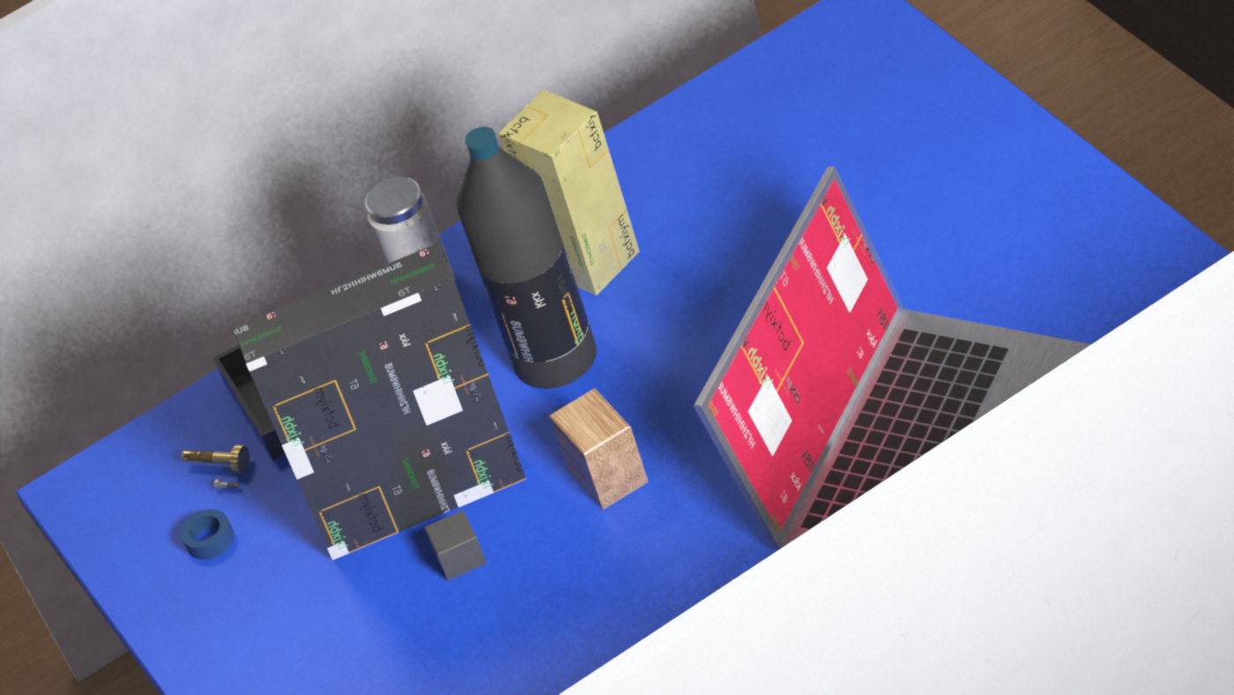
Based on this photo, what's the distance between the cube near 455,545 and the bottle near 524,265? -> 1 ft
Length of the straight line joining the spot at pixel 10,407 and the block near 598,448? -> 3 ft
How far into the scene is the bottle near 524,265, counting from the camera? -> 11 ft
